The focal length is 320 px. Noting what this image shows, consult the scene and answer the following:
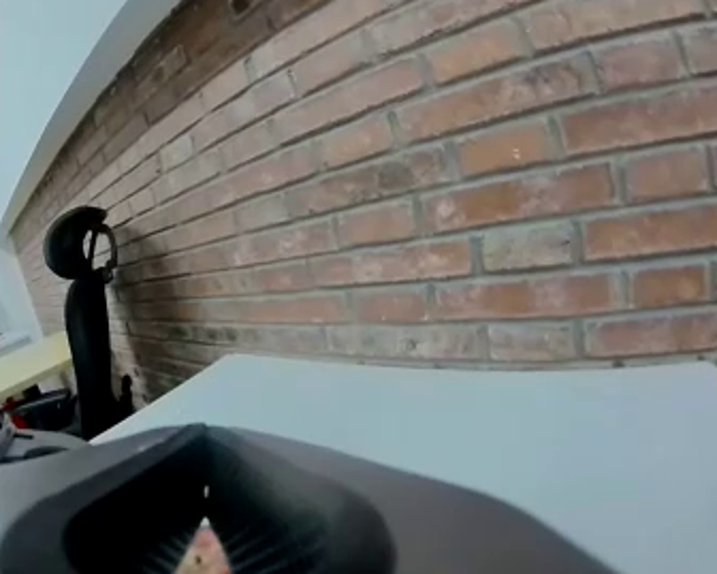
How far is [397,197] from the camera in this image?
429 mm

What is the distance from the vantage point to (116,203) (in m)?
0.659

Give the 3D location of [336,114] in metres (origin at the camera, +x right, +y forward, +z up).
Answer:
(-0.018, 0.415, 0.232)

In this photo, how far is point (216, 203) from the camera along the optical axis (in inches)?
21.05

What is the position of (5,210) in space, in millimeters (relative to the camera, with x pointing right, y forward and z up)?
(-1414, 771, 329)

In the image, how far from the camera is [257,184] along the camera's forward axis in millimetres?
493

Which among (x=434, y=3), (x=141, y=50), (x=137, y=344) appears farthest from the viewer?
(x=137, y=344)

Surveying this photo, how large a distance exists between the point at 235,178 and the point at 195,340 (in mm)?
403

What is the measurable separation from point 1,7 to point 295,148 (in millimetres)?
1222

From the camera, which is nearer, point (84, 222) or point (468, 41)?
point (468, 41)

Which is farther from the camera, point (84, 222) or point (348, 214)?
point (84, 222)

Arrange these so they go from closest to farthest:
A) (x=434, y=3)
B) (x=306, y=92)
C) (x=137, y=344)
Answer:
1. (x=434, y=3)
2. (x=306, y=92)
3. (x=137, y=344)

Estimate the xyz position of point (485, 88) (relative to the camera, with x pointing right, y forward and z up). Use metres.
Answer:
(0.158, 0.350, 0.215)

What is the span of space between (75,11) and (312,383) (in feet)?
2.690

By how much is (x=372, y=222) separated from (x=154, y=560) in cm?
42.7

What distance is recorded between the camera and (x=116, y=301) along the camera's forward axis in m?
0.791

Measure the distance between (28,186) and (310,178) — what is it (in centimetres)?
113.9

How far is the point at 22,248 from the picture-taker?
1116mm

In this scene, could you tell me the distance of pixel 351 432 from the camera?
1.255ft

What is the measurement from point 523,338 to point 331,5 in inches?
19.27

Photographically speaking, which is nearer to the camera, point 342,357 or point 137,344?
point 342,357

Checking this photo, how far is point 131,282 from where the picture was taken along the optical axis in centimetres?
72.6

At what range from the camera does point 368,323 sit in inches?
19.75
